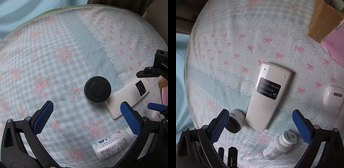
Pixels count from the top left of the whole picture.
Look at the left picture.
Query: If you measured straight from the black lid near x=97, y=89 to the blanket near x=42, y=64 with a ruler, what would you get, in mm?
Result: 157 millimeters
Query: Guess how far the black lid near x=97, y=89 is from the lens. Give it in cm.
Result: Its depth is about 14.3 centimeters.
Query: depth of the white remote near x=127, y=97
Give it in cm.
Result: About 17.3 centimeters.
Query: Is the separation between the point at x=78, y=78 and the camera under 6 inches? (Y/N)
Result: N
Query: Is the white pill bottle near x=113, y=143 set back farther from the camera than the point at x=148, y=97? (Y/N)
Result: N
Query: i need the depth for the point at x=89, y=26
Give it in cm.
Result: About 23.6 centimeters.
